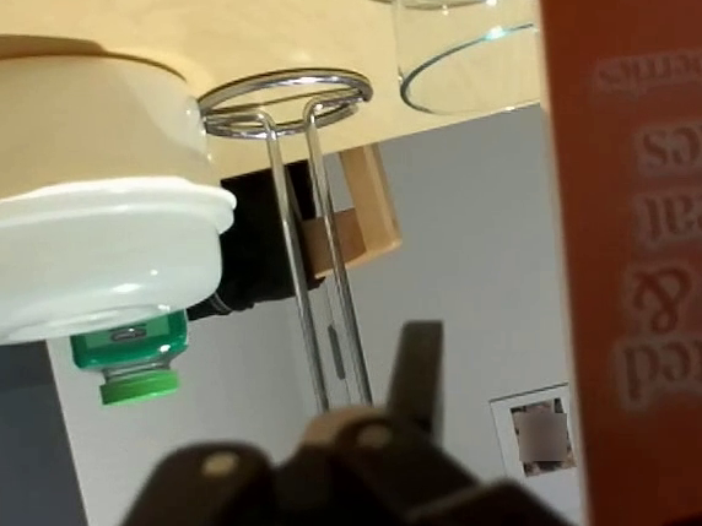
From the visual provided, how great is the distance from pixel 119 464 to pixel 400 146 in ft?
3.810

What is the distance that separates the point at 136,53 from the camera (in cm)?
56.4

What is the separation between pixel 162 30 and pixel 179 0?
41 millimetres

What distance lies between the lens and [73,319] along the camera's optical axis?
57.2 cm

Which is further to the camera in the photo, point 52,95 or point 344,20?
point 344,20

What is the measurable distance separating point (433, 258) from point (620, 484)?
214.7cm

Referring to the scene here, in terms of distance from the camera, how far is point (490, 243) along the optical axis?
223.4cm

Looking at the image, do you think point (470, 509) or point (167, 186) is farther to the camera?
point (167, 186)

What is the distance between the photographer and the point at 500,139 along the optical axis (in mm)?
2248

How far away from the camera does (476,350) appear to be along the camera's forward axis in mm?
2224

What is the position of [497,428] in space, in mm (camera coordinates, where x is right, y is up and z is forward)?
(363, -409, 2196)

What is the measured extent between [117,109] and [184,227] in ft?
0.257

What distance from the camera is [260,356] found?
6.936 ft

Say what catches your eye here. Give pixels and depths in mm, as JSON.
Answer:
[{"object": "white lidded container", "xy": [52, 200], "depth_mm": 510}]

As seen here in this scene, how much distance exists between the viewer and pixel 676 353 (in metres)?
0.127

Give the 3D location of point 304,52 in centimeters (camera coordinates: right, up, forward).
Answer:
(-2.9, 14.0, 60.7)

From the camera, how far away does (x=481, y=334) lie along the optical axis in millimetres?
2223

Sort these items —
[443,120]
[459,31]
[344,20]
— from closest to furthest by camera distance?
[459,31] → [344,20] → [443,120]
